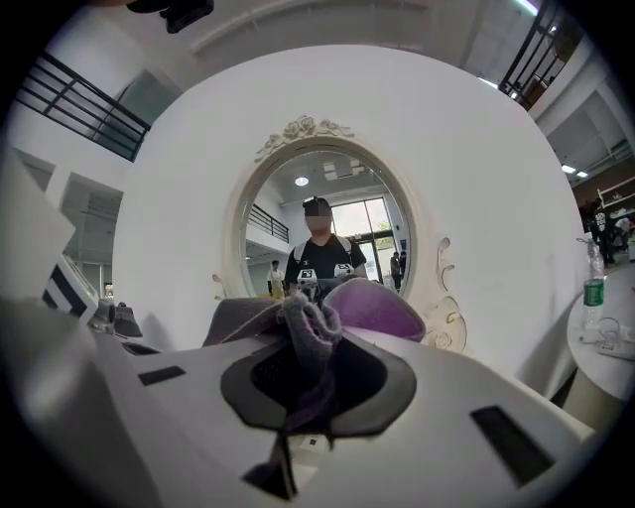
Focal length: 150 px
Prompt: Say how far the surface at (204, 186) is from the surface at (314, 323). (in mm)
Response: 615 millimetres

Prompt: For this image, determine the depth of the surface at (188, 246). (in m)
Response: 0.417 metres

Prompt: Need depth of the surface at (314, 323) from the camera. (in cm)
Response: 8.1 centimetres

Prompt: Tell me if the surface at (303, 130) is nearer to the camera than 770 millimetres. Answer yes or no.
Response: yes

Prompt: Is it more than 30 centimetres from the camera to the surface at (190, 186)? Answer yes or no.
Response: yes

